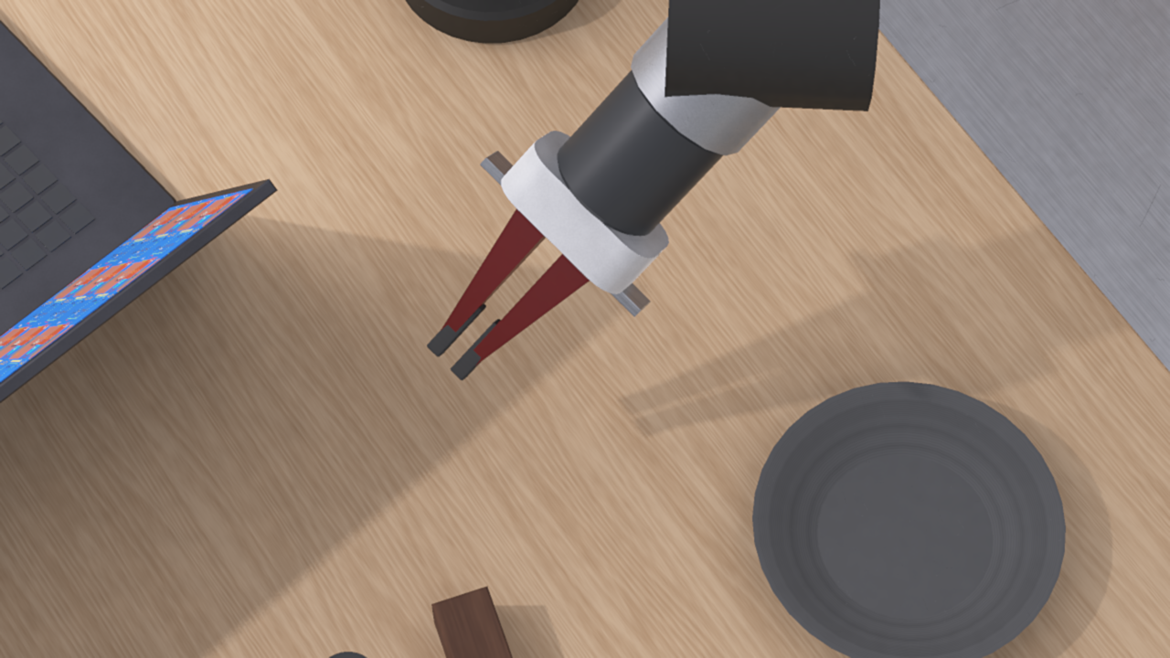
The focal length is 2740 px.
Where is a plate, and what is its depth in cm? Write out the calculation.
Pixel: (909, 524)
Endpoints: (752, 519), (1064, 519)
Span in pixels = 1064 - 752 = 312 px
Physical span: about 18.3 cm
Depth = focal length * physical span / span in pixels = 2740 * 18.3 / 312 = 160.7 cm
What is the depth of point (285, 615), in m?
1.61
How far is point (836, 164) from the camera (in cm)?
174.4
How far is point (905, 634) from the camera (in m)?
1.59
